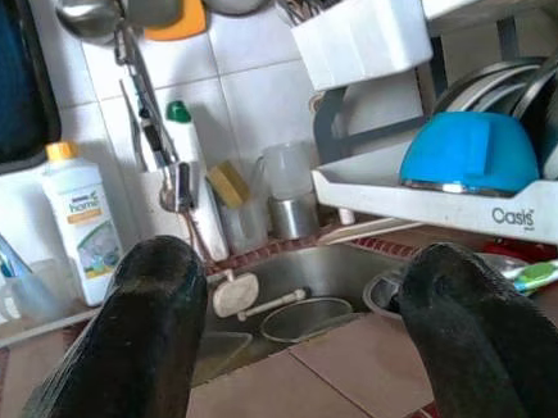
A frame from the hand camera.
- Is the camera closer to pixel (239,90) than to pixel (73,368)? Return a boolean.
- false
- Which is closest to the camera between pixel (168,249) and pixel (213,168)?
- pixel (168,249)
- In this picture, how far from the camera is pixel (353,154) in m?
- 0.833 m
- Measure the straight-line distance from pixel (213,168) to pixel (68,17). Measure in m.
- 0.265 m
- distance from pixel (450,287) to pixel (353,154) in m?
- 0.760 m
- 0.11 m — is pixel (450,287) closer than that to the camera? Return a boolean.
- true
